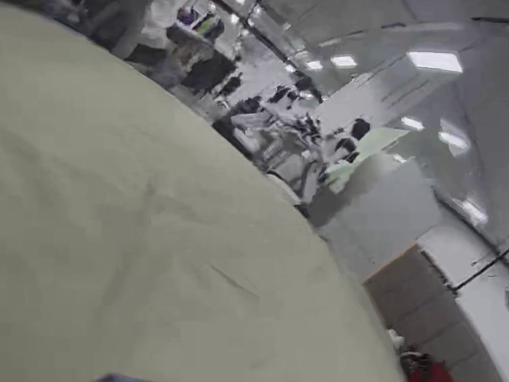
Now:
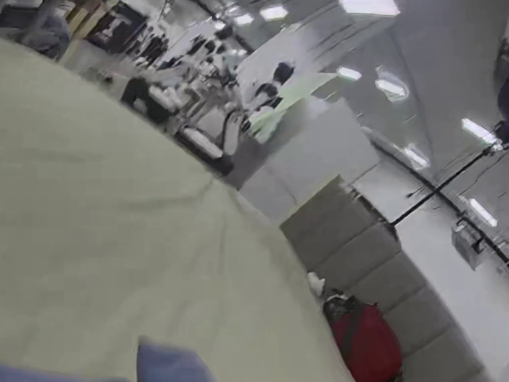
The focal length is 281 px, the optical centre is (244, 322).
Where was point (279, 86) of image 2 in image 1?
[357, 142]
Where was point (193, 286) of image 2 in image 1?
[346, 341]
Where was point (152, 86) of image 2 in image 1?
[236, 128]
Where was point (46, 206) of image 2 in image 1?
[277, 273]
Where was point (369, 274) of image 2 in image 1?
[438, 336]
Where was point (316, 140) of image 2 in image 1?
[387, 196]
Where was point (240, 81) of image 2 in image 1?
[322, 134]
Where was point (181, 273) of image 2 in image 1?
[339, 330]
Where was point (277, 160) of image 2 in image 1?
[350, 211]
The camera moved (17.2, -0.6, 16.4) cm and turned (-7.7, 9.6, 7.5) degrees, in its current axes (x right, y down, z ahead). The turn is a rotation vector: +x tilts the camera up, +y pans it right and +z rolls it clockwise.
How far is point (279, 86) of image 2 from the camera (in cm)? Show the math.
Match in image 1: (357, 142)
Lens distortion: too large to triangulate
Depth ≈ 218.2 cm
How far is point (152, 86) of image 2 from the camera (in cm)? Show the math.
Match in image 1: (236, 128)
Lens distortion: too large to triangulate
Depth ≈ 242.6 cm
